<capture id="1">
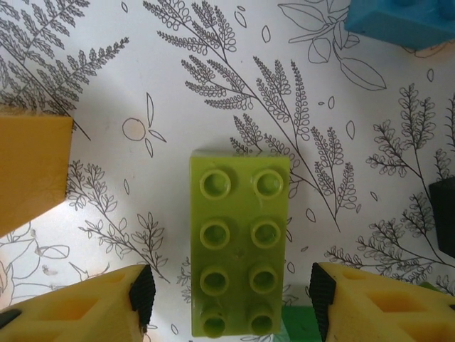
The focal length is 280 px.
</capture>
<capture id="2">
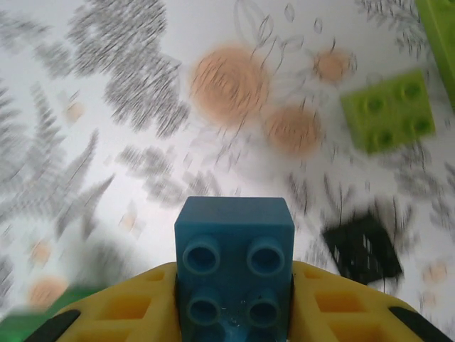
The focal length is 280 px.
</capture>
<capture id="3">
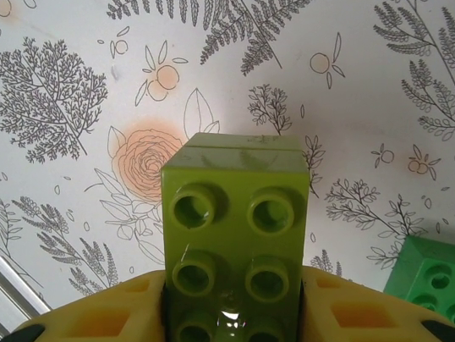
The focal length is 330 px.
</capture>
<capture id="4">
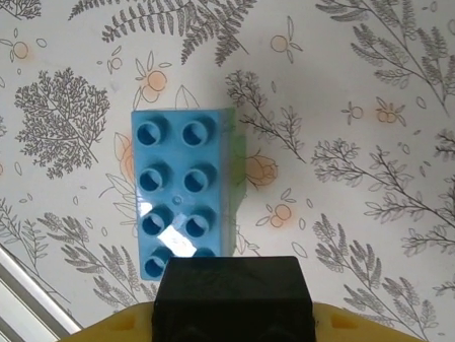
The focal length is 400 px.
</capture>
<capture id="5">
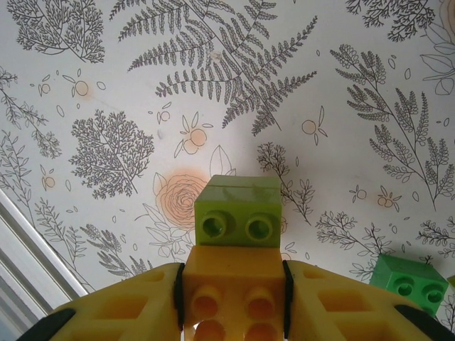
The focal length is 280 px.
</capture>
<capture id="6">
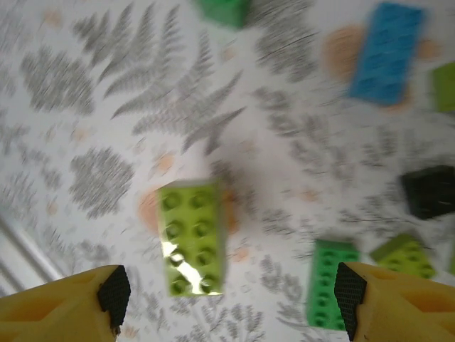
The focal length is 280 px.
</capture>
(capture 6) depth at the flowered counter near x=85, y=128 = 23.6 cm
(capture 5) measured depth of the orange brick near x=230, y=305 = 8.2 cm
